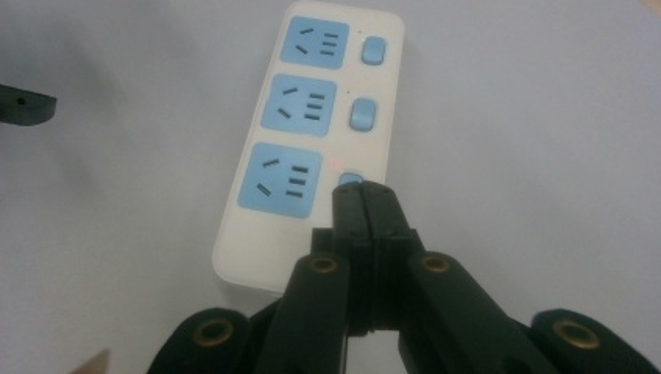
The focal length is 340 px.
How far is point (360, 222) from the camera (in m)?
0.090
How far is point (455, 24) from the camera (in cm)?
23.2
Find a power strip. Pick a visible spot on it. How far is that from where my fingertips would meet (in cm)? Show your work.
Where the fingertips would meet: at (356, 212), depth ≈ 11.2 cm
Power strip: at (317, 144), depth ≈ 16.6 cm
Forward = object depth - fingertip depth = 16.6 - 11.2 = 5.4 cm
Right of the fingertips ≈ -1.5 cm
Down from the fingertips ≈ -3.0 cm
Distance = sqrt(forward^2 + right^2 + down^2) = sqrt(5.4^2 + (-1.5)^2 + (-3.0)^2) = 6.4 cm
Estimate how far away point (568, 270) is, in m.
0.177
